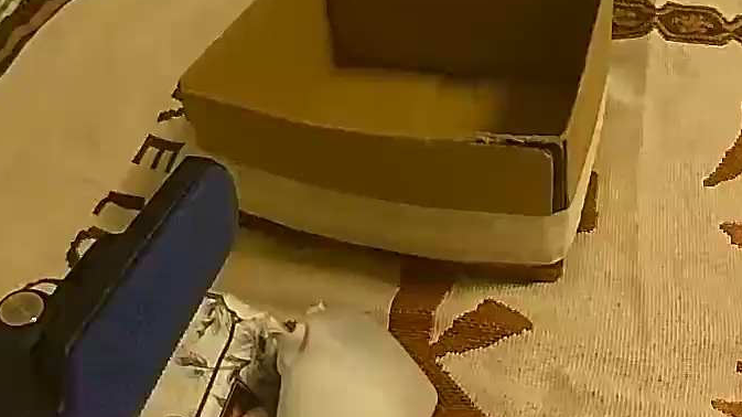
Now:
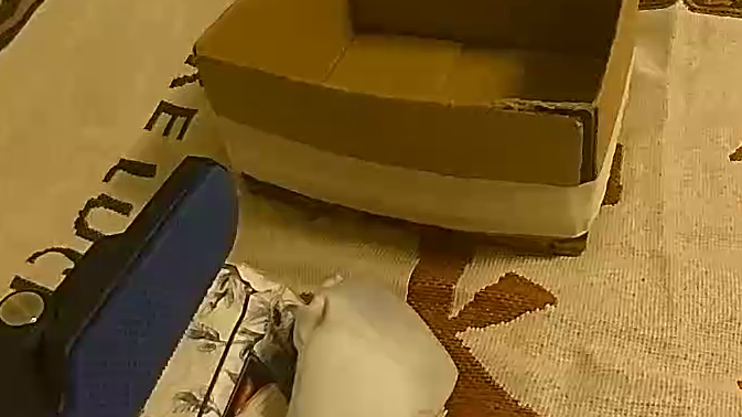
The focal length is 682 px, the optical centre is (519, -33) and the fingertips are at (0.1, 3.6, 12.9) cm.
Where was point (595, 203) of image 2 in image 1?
[571, 231]
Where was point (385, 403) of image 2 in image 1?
out of view
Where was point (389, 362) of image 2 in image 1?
[370, 386]
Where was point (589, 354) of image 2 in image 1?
[565, 378]
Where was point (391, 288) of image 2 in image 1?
[372, 316]
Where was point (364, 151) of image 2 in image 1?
[344, 184]
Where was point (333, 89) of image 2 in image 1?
[313, 125]
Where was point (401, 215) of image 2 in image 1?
[382, 245]
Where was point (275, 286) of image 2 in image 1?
[260, 314]
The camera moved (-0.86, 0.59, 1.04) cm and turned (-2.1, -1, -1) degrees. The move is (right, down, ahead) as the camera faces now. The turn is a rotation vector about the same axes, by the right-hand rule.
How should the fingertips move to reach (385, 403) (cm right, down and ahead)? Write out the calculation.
Same point in image 1: out of view, so can't triangulate
Depth by eye ≈ 20.6 cm
Right of the camera ≈ -4.8 cm
Down from the camera ≈ 15.7 cm
Offset = (right, down, depth) - fingertips = (-4.8, 15.7, 20.6) - (0.1, 3.6, 12.9) = (-4.9, 12.1, 7.7) cm
Is that point where the fingertips would close? no
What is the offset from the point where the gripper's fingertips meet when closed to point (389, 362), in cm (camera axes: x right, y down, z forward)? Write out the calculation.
Same point in image 1: (370, 386)
Lens distortion: too large to triangulate
Depth by eye ≈ 22.1 cm
Right of the camera ≈ -4.9 cm
Down from the camera ≈ 14.8 cm
Offset = (right, down, depth) - fingertips = (-4.9, 14.8, 22.1) - (0.1, 3.6, 12.9) = (-5.0, 11.2, 9.2) cm
Is that point where the fingertips would close? no
